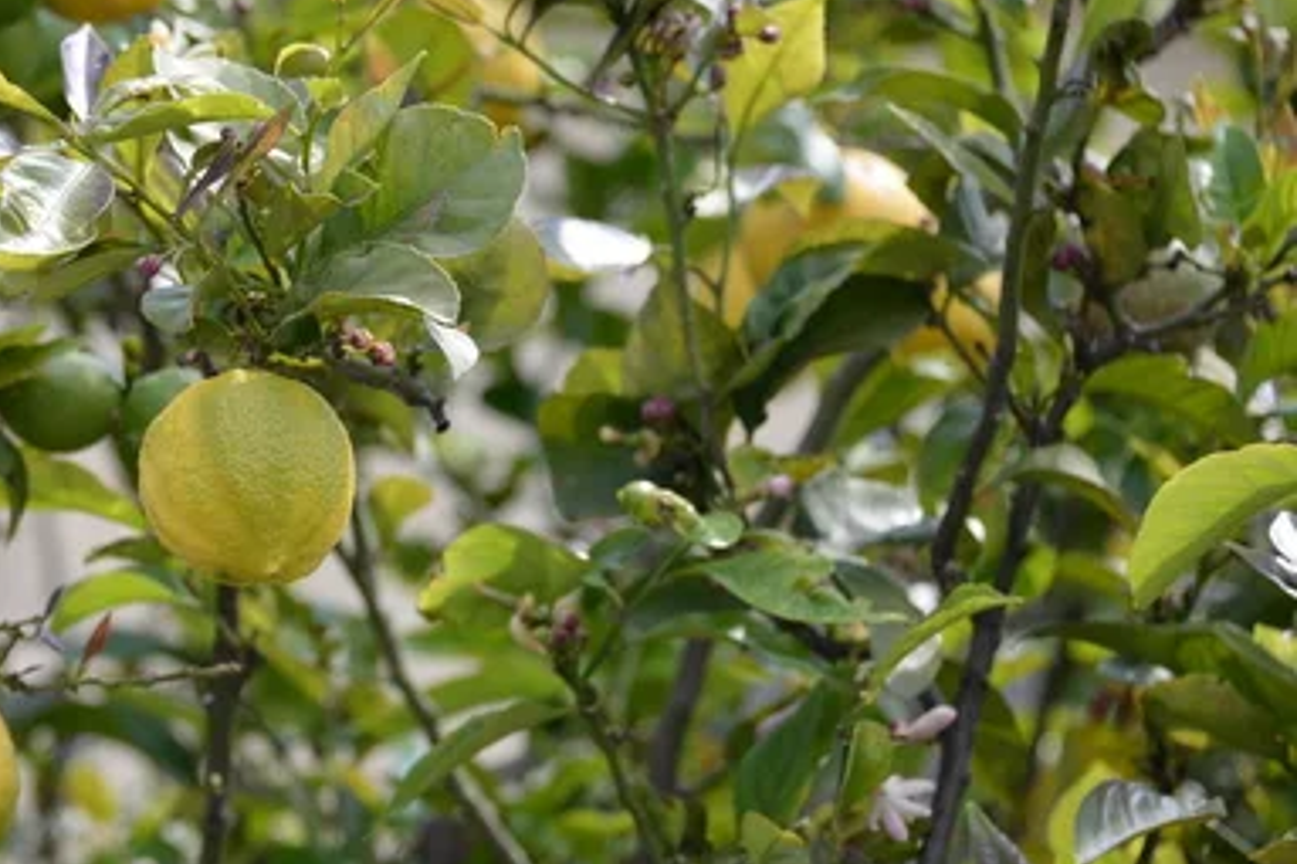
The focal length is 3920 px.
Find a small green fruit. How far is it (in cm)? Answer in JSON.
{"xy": [62, 401], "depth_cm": 134.7}
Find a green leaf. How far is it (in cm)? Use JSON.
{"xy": [177, 116], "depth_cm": 112.0}
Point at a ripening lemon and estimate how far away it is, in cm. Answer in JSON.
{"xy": [248, 479], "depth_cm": 115.1}
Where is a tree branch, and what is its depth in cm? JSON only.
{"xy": [211, 825], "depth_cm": 143.6}
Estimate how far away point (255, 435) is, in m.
1.152
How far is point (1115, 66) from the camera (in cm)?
133.9
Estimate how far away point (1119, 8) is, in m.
1.324
